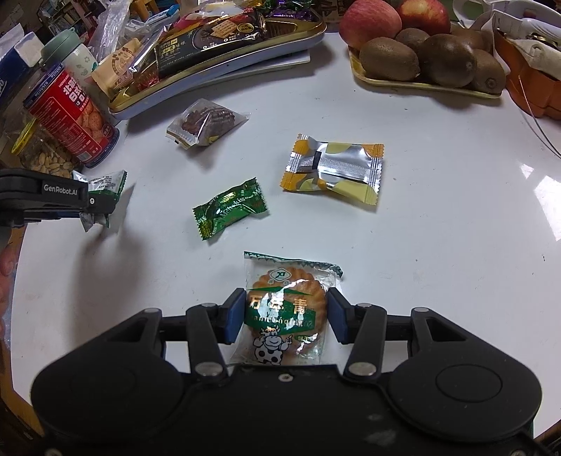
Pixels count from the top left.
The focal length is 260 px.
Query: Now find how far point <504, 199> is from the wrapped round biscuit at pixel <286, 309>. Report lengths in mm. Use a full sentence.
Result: The distance of the wrapped round biscuit at pixel <286, 309> from point <504, 199> is about 204 mm.
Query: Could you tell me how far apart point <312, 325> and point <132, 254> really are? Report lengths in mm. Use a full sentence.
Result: The distance from point <312, 325> to point <132, 254> is 189 mm.
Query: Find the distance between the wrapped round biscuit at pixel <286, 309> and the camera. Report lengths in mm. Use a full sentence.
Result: Looking through the camera, the wrapped round biscuit at pixel <286, 309> is about 130 mm away.
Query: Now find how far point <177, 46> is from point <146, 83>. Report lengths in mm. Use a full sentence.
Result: Point <146, 83> and point <177, 46> sit about 63 mm from each other.
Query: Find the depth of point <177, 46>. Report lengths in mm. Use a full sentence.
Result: Along the camera's viewing axis, point <177, 46> is 236 mm out.
